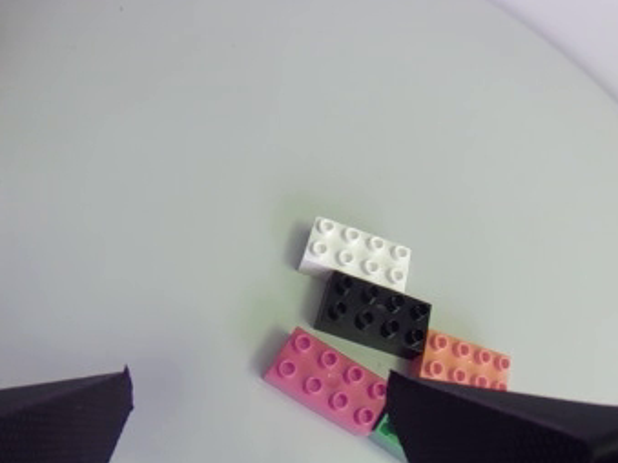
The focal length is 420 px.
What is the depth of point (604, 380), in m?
0.243
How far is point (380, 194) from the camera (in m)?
0.284
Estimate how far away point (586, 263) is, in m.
0.285
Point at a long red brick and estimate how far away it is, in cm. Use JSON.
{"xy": [325, 378], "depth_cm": 20.8}
